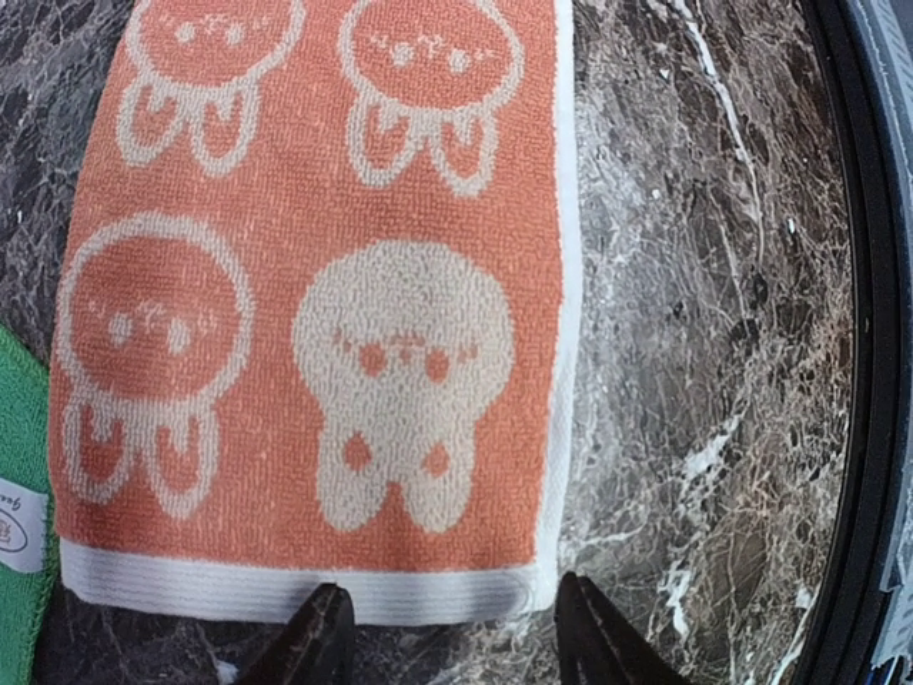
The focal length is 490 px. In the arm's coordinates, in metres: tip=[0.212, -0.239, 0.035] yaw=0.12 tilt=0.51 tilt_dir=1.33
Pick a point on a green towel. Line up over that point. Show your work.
Green towel: pixel (30, 443)
Where the gripper would land: (443, 576)
Gap right in the image ≈ -0.107 m
Gap up in the image ≈ 0.031 m
Image right, in the arm's axes = (cos(yaw), sin(yaw)) = (cos(0.12), sin(0.12)) = (0.993, 0.120)
Image up, in the arm's axes = (-sin(yaw), cos(yaw)) = (-0.120, 0.993)
Move = gap right × image right + gap up × image up = -0.107 × (0.993, 0.120) + 0.031 × (-0.120, 0.993) = (-0.110, 0.018) m
Target = tip + move = (0.212, -0.239) + (-0.110, 0.018) = (0.102, -0.221) m
Distance to move = √((-0.110)² + 0.018²) = 0.111 m
Lined up to begin with (within 0.02 m)? 0.111 ≥ 0.02, so no
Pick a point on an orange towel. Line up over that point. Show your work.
Orange towel: pixel (318, 298)
Where the gripper would land: (443, 576)
Gap right in the image ≈ -0.026 m
Gap up in the image ≈ 0.065 m
Image right, in the arm's axes = (cos(yaw), sin(yaw)) = (cos(0.12), sin(0.12)) = (0.993, 0.120)
Image up, in the arm's axes = (-sin(yaw), cos(yaw)) = (-0.120, 0.993)
Move = gap right × image right + gap up × image up = -0.026 × (0.993, 0.120) + 0.065 × (-0.120, 0.993) = (-0.034, 0.061) m
Target = tip + move = (0.212, -0.239) + (-0.034, 0.061) = (0.178, -0.178) m
Distance to move = √((-0.034)² + 0.061²) = 0.070 m
Lined up to begin with (within 0.02 m)? 0.070 ≥ 0.02, so no
